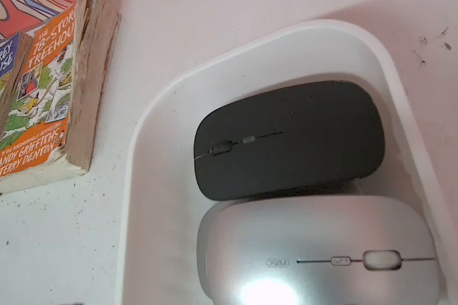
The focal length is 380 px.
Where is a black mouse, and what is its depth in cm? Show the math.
Position in the image: (298, 136)
Opposite edges: (194, 157), (381, 121)
Apparent size = √((381 − 194)² + (157 − 121)²) = 190 px
Actual size ≈ 11.1 cm
Distance = focal length × actual size / apparent size = 380 × 11.1 / 190 = 22.2 cm
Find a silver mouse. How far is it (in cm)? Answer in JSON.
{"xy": [295, 257], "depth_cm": 18.6}
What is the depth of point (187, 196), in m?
0.282
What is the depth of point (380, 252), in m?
0.175
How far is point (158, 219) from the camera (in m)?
0.247
